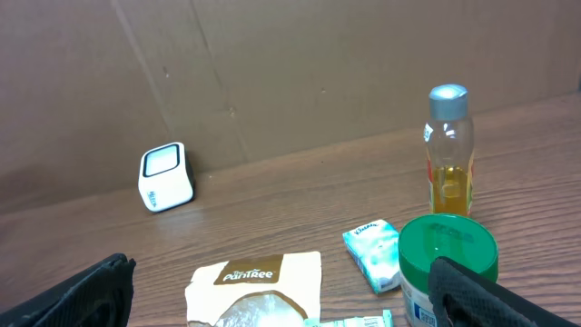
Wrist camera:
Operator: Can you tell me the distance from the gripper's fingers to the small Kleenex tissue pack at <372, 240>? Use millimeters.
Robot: 239mm
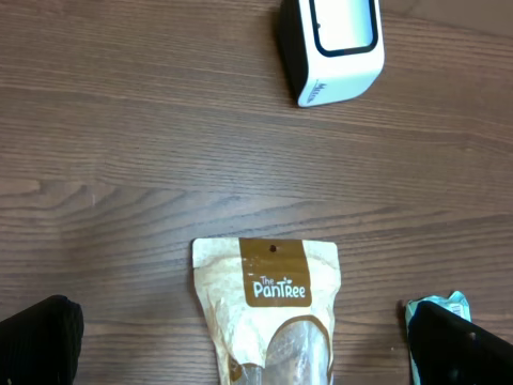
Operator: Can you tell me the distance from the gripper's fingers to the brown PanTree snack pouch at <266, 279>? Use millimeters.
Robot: 225mm
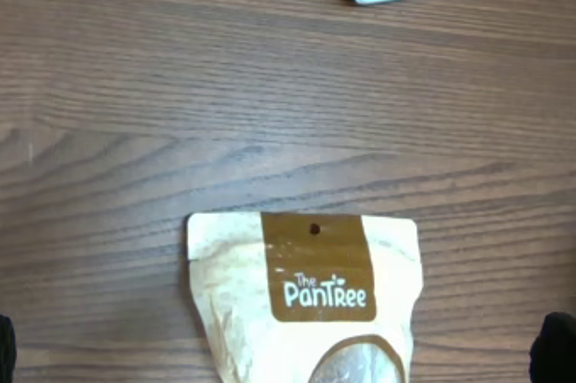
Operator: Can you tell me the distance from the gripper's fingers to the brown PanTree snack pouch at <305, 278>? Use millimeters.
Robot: 225mm
